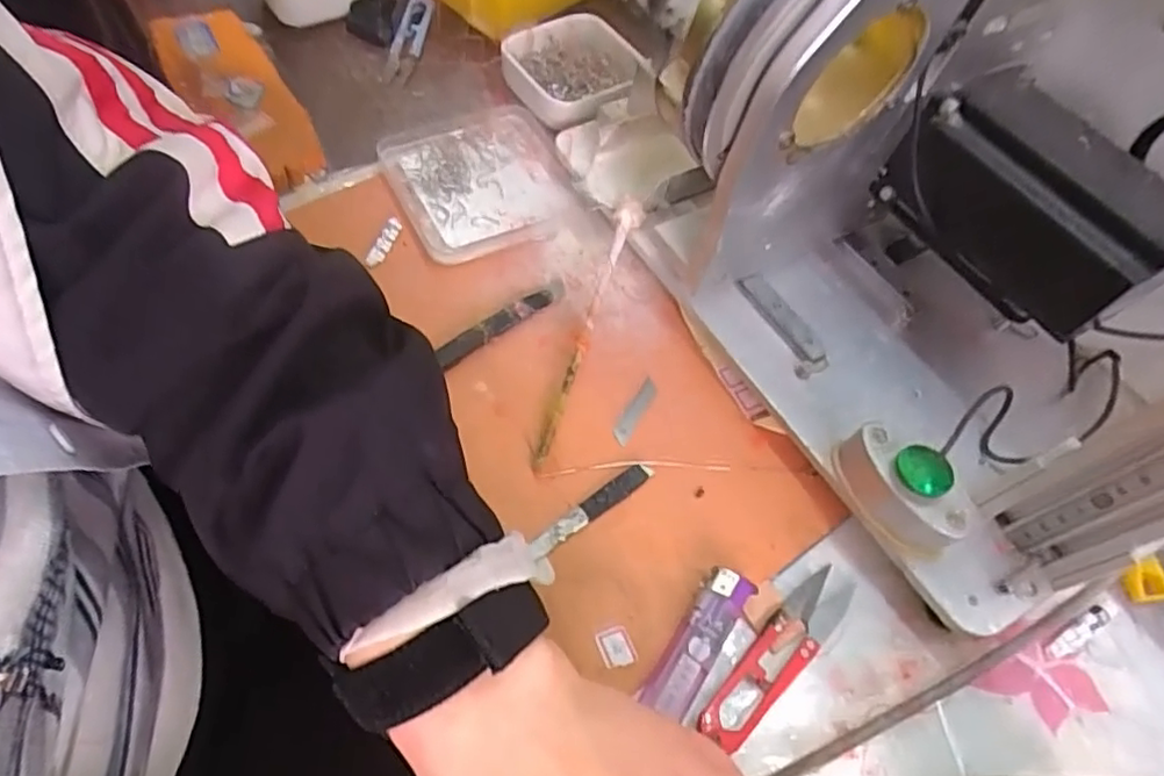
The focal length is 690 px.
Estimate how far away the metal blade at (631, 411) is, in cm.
36.2
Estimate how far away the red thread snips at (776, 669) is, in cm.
30.1
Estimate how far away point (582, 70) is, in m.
0.465
